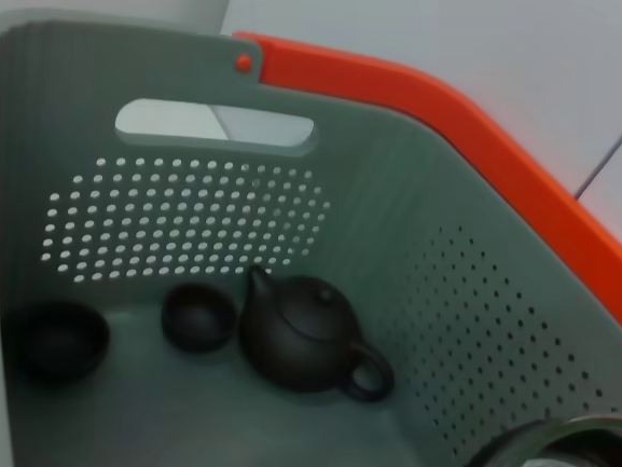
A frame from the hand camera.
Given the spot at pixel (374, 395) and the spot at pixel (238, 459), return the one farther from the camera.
The spot at pixel (374, 395) lies farther out.
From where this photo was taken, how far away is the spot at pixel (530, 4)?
Its depth is about 34.3 centimetres.
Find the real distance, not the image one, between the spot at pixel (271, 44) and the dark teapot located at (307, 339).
~17.2 centimetres
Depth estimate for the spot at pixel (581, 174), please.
Estimated at 32.2 centimetres.
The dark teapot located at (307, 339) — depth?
Maybe 39.2 centimetres.
